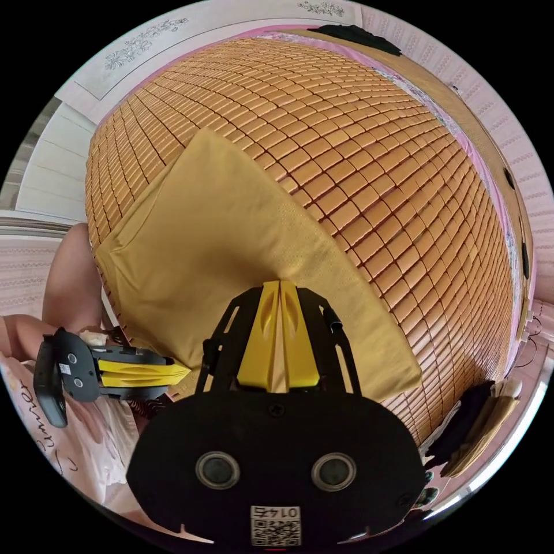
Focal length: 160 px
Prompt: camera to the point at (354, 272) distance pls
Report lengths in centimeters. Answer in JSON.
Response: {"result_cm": 15.7}

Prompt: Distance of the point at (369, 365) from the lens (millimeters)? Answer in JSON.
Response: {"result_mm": 159}

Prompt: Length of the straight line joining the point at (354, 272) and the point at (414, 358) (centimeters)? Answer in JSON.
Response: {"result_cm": 15.2}

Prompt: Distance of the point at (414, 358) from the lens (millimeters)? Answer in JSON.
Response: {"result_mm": 156}

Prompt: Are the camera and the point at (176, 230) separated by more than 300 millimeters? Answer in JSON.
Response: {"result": false}

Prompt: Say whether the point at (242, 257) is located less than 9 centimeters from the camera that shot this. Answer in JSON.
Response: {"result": false}

